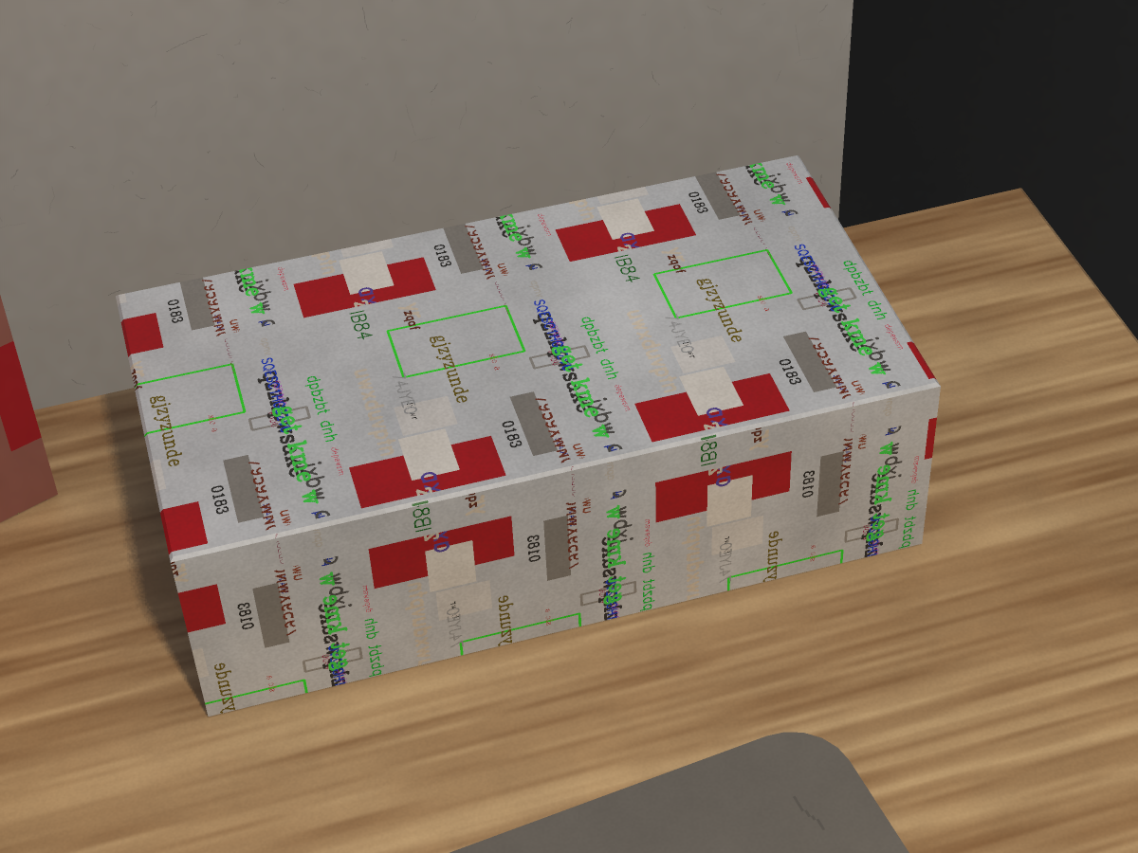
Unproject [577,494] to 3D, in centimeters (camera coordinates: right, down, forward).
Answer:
(0.2, 1.6, 49.0)

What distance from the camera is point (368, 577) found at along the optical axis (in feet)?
1.604

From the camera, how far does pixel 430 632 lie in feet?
1.666

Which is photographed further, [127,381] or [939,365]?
[127,381]

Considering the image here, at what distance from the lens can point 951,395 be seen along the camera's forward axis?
22.75 inches

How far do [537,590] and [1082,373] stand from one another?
6.86 inches

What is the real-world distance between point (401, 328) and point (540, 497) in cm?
6.3

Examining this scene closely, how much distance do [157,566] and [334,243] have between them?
0.256 m

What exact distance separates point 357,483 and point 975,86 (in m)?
1.818

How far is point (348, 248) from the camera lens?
543 mm

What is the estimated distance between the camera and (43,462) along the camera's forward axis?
552 millimetres

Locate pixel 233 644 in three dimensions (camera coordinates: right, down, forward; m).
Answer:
(-0.078, 0.050, 0.491)

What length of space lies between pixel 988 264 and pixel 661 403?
161 mm

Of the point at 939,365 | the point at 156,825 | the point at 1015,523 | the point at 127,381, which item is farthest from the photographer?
the point at 127,381

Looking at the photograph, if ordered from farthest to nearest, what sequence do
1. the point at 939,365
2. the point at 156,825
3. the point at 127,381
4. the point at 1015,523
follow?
the point at 127,381, the point at 939,365, the point at 1015,523, the point at 156,825

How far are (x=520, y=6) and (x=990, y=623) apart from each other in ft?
1.020

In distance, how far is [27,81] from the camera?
0.694 meters

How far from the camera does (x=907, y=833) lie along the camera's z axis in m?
0.476

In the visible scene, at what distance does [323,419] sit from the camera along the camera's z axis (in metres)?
0.498

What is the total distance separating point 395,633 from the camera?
0.505 meters

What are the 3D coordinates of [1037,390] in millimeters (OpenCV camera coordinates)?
(128, -10, 578)

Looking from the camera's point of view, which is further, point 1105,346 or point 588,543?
point 1105,346

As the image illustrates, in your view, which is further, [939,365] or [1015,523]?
[939,365]
